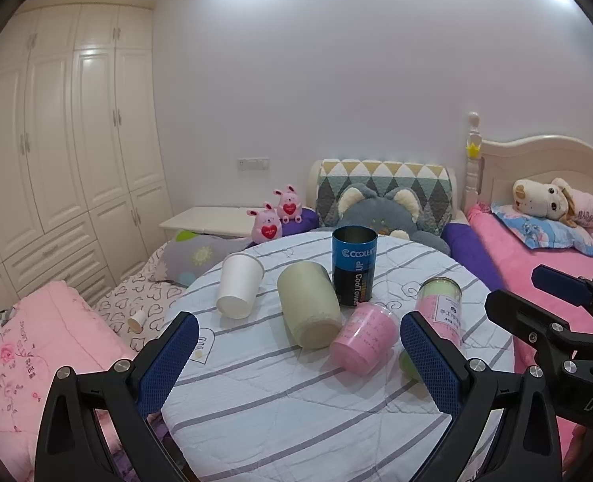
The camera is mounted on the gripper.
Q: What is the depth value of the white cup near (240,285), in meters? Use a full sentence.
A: Looking through the camera, the white cup near (240,285) is about 0.347 m away.
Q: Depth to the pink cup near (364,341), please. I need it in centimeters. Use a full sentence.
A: In camera coordinates, the pink cup near (364,341) has a depth of 23.7 cm.
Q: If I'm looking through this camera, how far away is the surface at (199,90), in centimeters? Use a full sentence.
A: The surface at (199,90) has a depth from the camera of 141.6 cm.
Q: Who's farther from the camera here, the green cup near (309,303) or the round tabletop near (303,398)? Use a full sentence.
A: Out of the green cup near (309,303) and the round tabletop near (303,398), the one further from the camera is the green cup.
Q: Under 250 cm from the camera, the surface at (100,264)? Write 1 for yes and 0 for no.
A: 1
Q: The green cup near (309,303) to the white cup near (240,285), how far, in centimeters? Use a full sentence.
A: Between the green cup near (309,303) and the white cup near (240,285), the distance is 11.5 cm.
